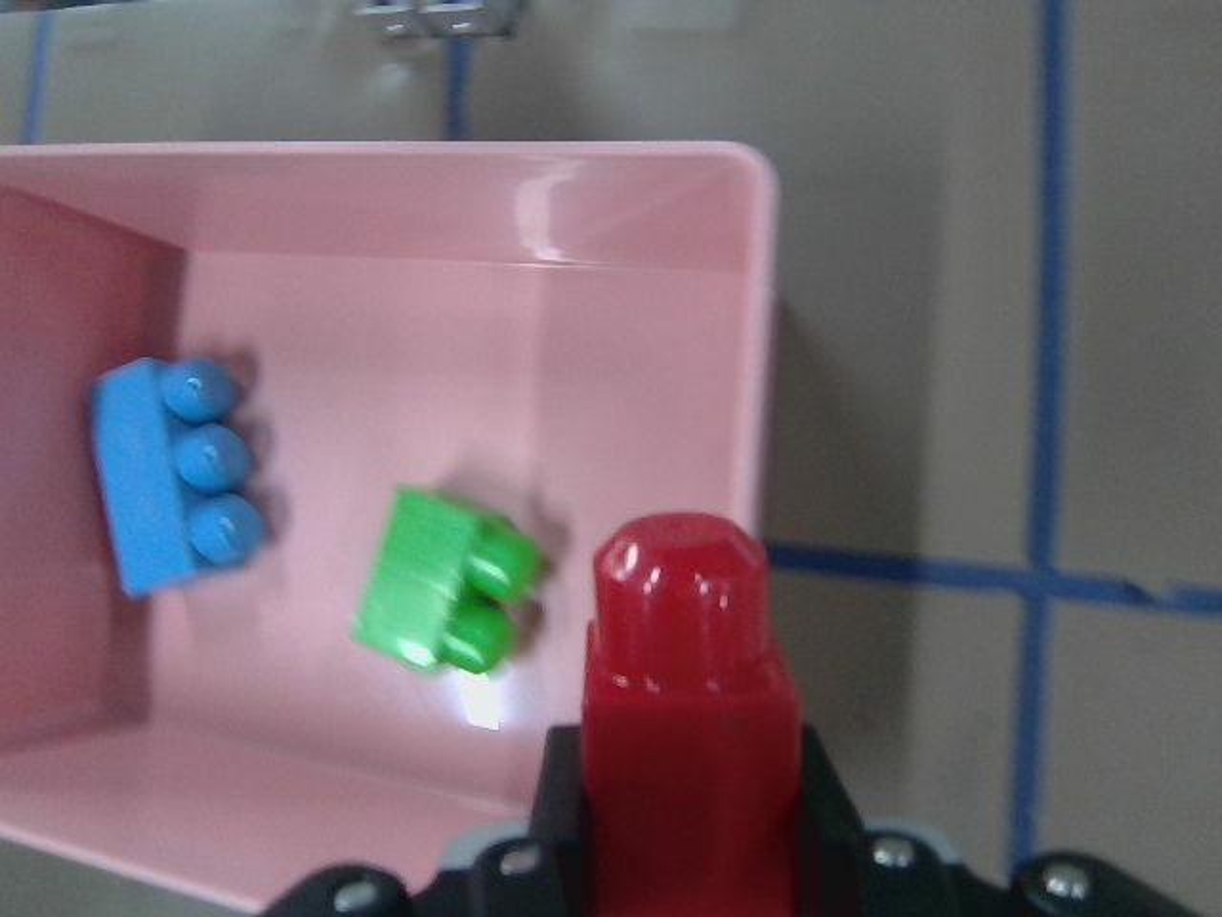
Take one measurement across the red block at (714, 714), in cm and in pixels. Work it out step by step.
Physical size ≈ 3.1 cm
Edges: (583, 714), (799, 714)
Apparent size = 799 - 583 = 216 px
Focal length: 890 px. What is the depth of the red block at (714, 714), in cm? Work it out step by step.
Distance = focal length × physical size / apparent size = 890 × 3.1 / 216 = 12.8 cm
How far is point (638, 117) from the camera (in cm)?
36.2
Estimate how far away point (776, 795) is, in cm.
12.7
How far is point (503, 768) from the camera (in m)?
0.35
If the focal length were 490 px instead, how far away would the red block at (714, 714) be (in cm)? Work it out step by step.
Distance = focal length × physical size / apparent size = 490 × 3.1 / 216 = 7.0 cm
